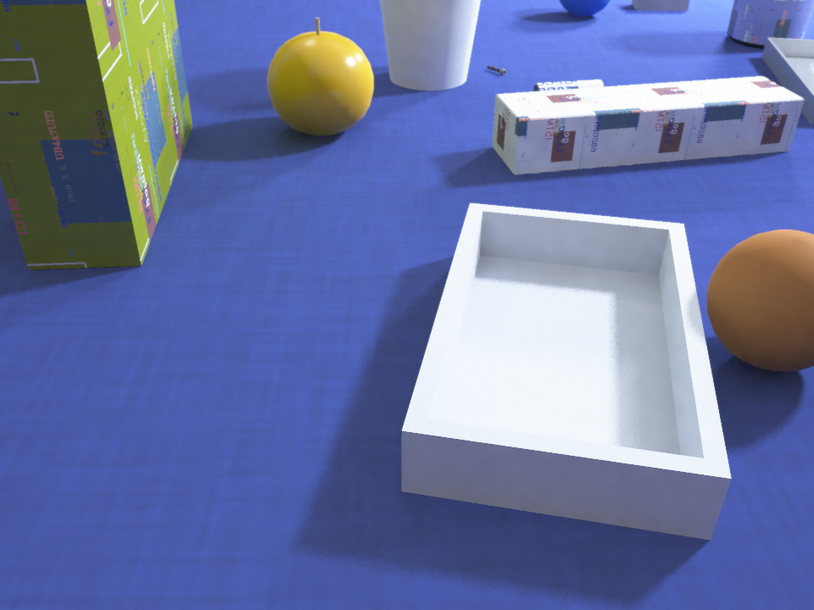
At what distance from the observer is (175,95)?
0.488 metres

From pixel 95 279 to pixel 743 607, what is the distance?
30.6 centimetres

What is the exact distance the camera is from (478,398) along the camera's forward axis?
0.306m

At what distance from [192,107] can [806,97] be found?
17.43 inches

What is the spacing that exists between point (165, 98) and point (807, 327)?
357mm

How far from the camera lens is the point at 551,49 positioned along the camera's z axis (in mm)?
701

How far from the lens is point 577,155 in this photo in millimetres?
483

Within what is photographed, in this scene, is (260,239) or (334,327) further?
(260,239)

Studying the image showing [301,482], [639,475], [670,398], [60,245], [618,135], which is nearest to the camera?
[639,475]

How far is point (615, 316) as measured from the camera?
353mm

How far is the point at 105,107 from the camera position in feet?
1.130

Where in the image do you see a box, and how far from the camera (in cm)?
[643,124], 48.1 cm

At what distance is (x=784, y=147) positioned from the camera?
51.3cm

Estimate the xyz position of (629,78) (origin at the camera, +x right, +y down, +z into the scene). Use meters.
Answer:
(0.179, -0.182, 0.637)

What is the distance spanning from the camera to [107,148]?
0.355m

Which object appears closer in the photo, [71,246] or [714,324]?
[714,324]

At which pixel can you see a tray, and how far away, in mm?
(570, 370), 321 mm

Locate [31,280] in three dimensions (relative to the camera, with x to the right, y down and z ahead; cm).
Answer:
(-18.0, -1.2, 38.0)
